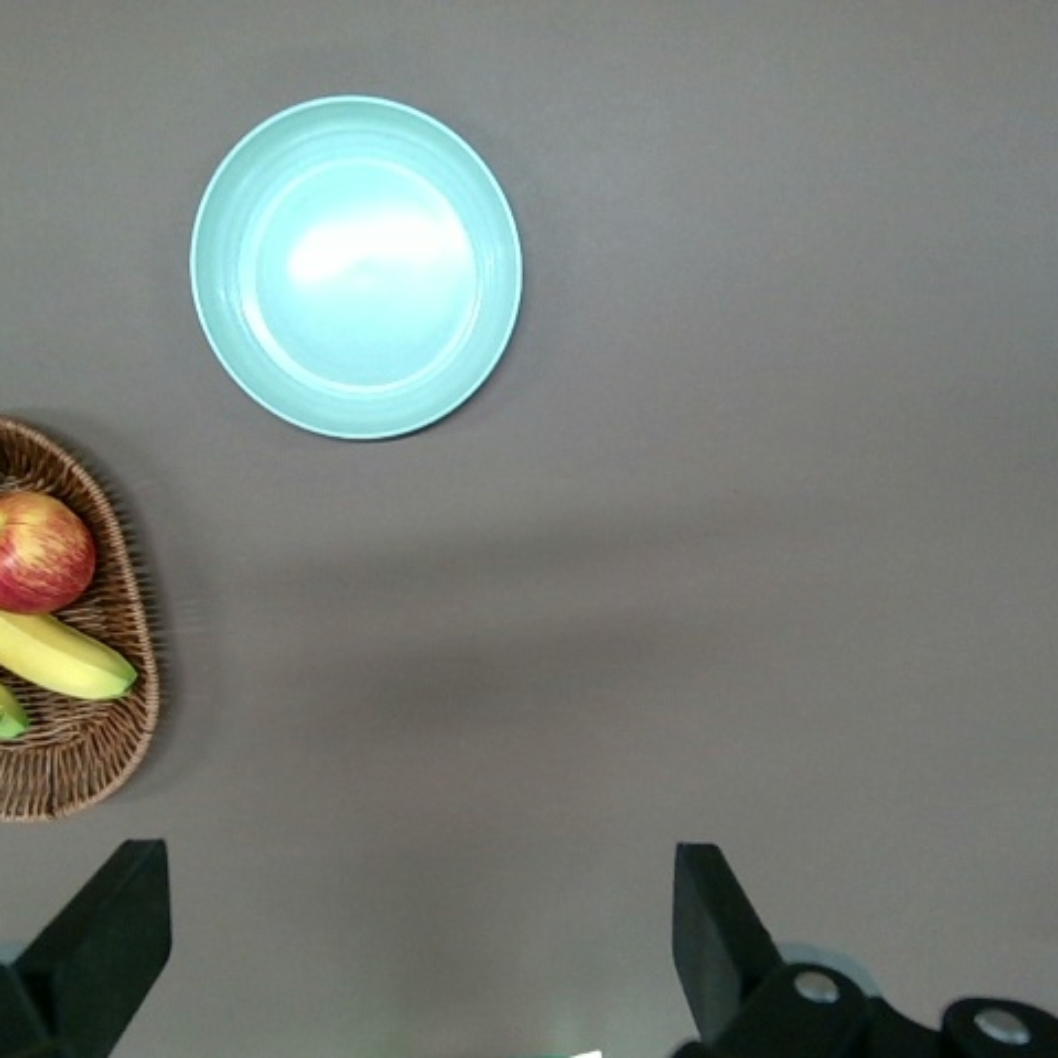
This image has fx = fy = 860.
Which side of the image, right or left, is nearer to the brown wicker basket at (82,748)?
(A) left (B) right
(A)
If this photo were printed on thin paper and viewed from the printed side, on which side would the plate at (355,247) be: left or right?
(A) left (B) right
(A)
